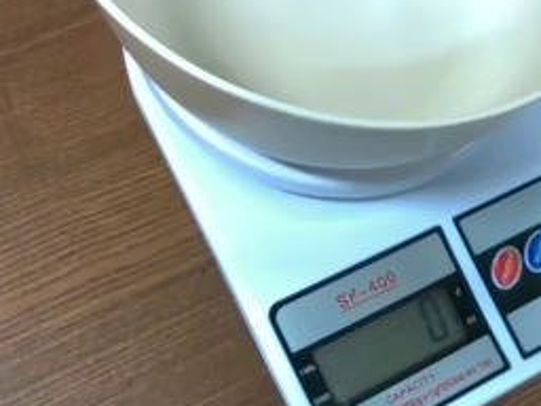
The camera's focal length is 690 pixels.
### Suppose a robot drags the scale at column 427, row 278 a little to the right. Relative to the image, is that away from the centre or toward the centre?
away from the centre

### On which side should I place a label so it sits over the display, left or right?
right

